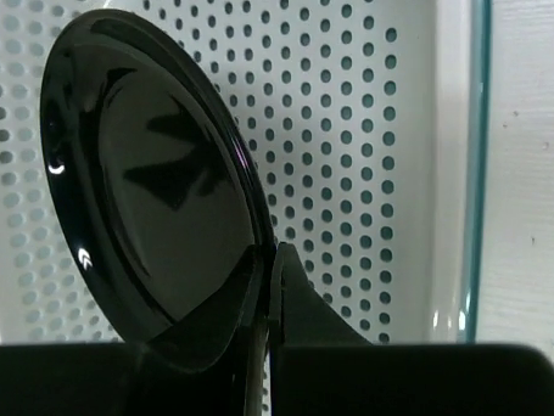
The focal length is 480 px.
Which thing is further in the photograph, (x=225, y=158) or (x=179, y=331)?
(x=225, y=158)

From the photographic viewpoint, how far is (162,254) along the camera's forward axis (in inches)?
7.94

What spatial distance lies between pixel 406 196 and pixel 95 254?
0.148 m

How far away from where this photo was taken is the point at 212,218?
173 mm

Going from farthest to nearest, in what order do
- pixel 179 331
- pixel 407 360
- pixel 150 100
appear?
pixel 150 100 > pixel 179 331 > pixel 407 360

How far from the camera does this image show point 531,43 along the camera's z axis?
0.196 meters

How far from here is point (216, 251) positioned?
17.7 centimetres

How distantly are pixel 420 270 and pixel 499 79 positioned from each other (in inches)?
3.75

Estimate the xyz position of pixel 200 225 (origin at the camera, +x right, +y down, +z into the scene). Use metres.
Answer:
(-0.028, 0.006, 0.179)

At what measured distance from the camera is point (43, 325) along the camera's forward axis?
28.7cm

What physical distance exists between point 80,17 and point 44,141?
0.070 metres

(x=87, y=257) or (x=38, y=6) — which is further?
(x=38, y=6)

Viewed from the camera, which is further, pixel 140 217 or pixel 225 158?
pixel 140 217

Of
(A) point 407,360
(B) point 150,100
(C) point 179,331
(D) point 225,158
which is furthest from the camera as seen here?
(B) point 150,100

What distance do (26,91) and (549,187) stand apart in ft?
0.871

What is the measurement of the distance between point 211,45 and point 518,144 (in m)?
0.161

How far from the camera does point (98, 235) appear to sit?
22.2 centimetres

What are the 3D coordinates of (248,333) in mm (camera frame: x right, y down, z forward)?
(-5, 21, 82)

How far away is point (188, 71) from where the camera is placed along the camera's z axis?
0.139 m

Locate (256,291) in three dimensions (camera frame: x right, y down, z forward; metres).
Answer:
(-0.004, 0.018, 0.104)

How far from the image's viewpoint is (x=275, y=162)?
0.256 meters

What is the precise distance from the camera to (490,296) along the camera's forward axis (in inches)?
9.13
